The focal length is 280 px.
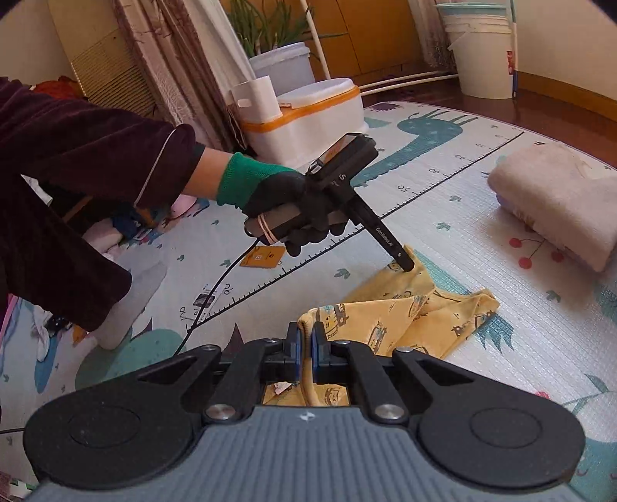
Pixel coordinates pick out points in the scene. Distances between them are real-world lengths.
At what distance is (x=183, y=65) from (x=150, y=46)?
0.453 ft

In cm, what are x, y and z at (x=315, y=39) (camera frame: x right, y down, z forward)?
(5.2, -101.2, 103.4)

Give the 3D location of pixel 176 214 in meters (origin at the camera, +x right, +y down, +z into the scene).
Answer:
(-0.416, -0.147, 0.862)

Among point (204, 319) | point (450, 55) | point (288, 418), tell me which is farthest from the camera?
point (450, 55)

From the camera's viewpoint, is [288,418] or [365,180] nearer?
[288,418]

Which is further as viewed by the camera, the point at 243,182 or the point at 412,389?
the point at 243,182

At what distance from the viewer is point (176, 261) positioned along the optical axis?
0.661 metres

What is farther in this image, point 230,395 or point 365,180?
point 365,180

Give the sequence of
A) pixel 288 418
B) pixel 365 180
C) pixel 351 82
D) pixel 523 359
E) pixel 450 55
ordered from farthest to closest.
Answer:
pixel 450 55, pixel 351 82, pixel 365 180, pixel 523 359, pixel 288 418

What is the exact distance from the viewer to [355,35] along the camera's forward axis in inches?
48.17

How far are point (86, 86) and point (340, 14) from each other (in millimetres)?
1323

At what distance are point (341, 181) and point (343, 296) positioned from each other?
0.181 metres

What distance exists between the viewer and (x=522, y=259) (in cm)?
34.6

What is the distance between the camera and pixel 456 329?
0.306 m

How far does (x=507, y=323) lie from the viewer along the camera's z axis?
0.956ft

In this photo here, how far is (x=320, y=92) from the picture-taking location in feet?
2.458

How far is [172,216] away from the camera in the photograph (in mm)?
869

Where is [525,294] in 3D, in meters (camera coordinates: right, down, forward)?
(0.304, 0.047, 0.306)

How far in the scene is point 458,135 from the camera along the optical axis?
69.8cm

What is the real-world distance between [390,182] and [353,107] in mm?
375

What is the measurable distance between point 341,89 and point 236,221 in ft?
1.704

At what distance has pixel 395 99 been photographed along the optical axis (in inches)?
44.38

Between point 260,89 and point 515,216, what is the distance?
2.236 feet
